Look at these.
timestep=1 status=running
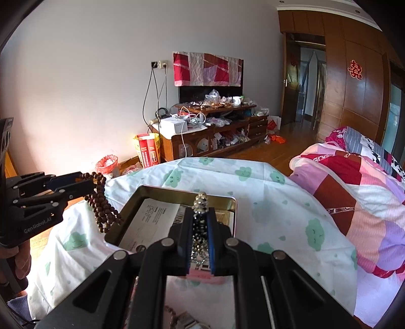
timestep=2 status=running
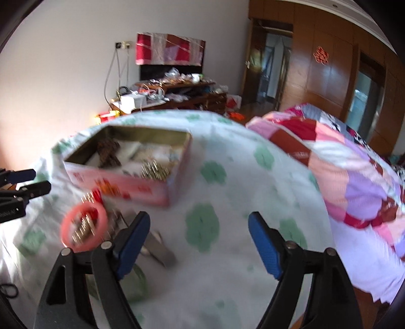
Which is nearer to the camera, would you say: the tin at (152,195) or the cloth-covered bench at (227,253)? The cloth-covered bench
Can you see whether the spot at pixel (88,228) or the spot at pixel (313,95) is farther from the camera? The spot at pixel (313,95)
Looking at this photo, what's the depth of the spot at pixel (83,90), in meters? 0.99 m
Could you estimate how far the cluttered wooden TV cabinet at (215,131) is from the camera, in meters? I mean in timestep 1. 1.44 m
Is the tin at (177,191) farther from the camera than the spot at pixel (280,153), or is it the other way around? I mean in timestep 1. The spot at pixel (280,153)
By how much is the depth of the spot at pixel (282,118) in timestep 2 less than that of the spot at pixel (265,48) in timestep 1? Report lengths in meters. 0.96 m
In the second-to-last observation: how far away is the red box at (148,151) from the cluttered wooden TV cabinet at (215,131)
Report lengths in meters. 0.66 m
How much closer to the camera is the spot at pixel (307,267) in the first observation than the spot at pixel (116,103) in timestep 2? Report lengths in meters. 1.06 m
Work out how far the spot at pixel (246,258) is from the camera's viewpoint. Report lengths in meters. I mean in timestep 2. 0.14 m
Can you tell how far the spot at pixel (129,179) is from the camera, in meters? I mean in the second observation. 0.17 m
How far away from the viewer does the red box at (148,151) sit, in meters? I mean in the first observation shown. 1.36 m
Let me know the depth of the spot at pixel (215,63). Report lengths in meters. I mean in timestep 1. 1.34 m
